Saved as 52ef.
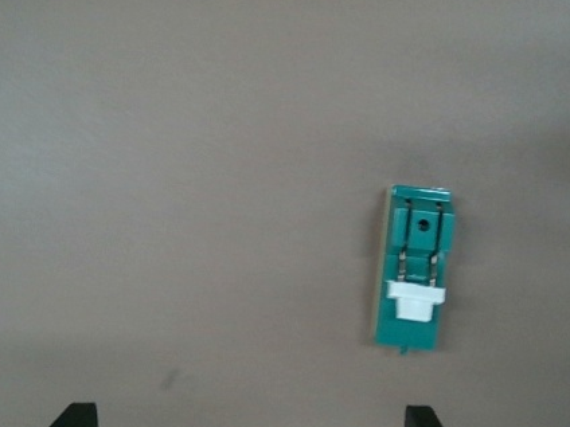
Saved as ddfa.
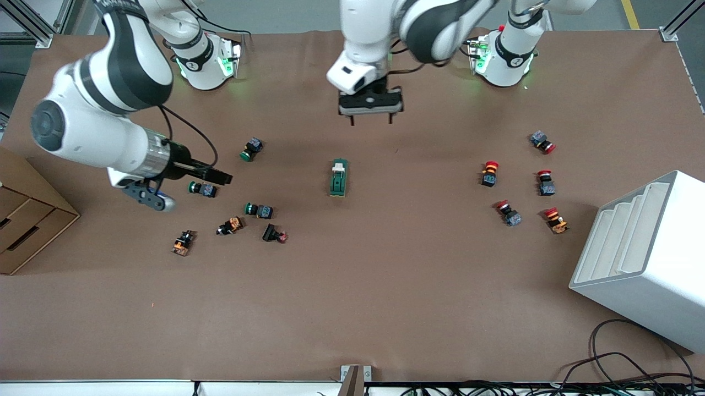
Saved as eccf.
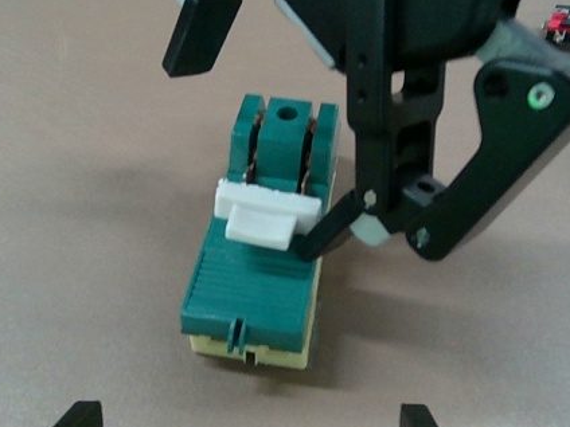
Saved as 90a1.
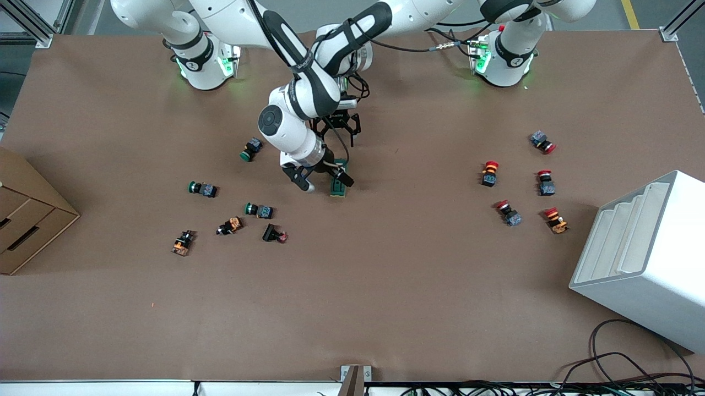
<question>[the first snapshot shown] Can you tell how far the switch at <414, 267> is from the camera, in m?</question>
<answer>Somewhere near 0.376 metres.</answer>
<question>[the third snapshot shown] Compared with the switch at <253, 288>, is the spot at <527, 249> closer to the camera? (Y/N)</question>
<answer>N</answer>
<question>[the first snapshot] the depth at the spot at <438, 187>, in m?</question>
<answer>About 0.412 metres.</answer>
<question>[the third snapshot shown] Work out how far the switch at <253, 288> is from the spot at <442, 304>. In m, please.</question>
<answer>About 0.083 metres, straight-line.</answer>
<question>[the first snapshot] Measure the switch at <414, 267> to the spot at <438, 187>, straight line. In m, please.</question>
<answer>Just about 0.075 metres.</answer>
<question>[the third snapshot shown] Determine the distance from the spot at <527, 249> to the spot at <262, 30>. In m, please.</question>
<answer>They're about 0.214 metres apart.</answer>
